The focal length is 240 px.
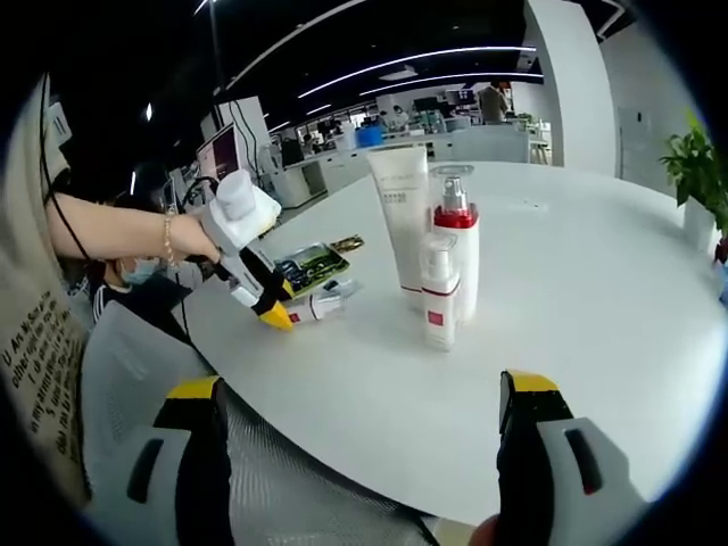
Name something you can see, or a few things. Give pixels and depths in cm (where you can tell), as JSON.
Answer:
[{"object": "red-collared pump bottle", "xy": [457, 245]}, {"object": "green plant", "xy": [700, 171]}, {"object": "small white bottle", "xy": [438, 298], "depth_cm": 18.7}, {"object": "tall white tube", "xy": [400, 222], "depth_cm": 23.0}]

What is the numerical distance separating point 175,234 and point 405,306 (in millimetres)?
282

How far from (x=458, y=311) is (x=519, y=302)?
90mm

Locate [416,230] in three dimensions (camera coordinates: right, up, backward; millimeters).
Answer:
(53, 40, -226)

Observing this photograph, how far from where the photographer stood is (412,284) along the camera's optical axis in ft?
0.879

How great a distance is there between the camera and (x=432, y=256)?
6.88 inches

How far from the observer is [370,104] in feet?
13.973

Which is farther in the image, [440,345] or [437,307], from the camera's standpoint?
[440,345]

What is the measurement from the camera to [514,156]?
0.874 meters

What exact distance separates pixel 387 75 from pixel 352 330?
18.015 feet

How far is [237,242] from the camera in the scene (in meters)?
0.221

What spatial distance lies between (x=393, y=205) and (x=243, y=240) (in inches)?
6.10

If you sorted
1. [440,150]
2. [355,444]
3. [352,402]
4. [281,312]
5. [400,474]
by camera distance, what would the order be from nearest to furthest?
[400,474], [355,444], [352,402], [281,312], [440,150]

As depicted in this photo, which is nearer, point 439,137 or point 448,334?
point 448,334

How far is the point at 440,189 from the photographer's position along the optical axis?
0.190m

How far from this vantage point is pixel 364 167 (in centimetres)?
258.4

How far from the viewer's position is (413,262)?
0.248 metres

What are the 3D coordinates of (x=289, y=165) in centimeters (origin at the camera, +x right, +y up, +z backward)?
(-106.6, 155.5, -316.0)
